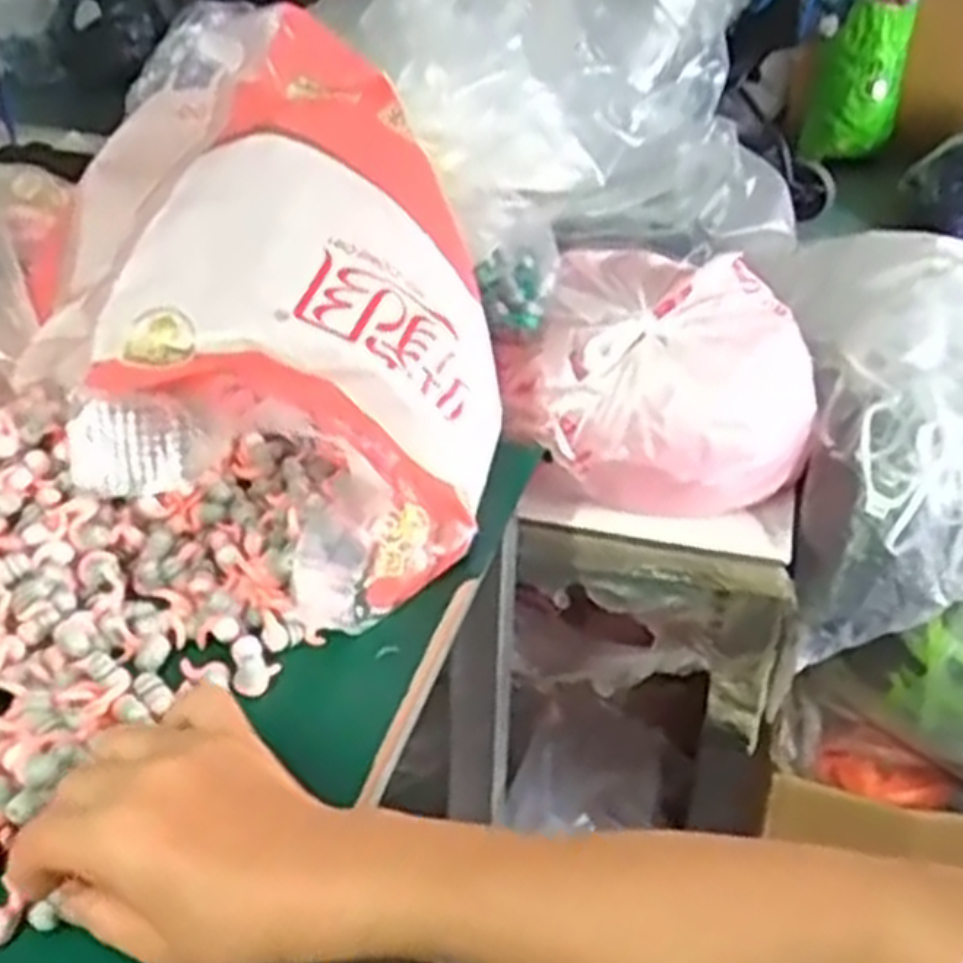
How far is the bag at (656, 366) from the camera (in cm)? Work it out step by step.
Edges: (499, 382), (815, 384)
Actual size: about 23.0 cm
Size in the image = sqrt((815 - 499)^2 + (384 - 382)^2) = 316 px
Focal length: about 1150 px
Depth = focal length * actual size / size in the image = 1150 * 23.0 / 316 = 83.7 cm
